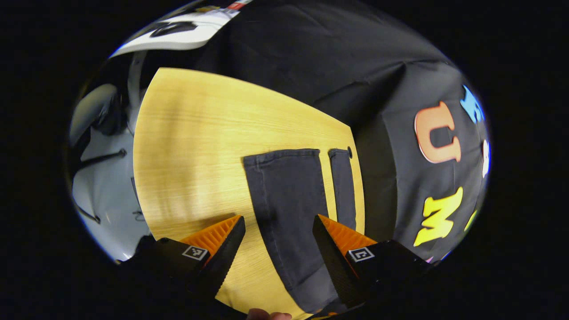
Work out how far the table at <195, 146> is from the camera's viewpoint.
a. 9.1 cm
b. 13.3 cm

b

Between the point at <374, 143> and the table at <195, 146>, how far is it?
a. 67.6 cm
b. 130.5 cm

a

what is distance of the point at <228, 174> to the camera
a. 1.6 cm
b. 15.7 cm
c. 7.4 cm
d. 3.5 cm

b

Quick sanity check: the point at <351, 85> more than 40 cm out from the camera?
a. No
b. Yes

b

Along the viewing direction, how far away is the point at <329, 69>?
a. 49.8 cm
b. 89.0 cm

a

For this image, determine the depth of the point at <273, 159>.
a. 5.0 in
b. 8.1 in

b

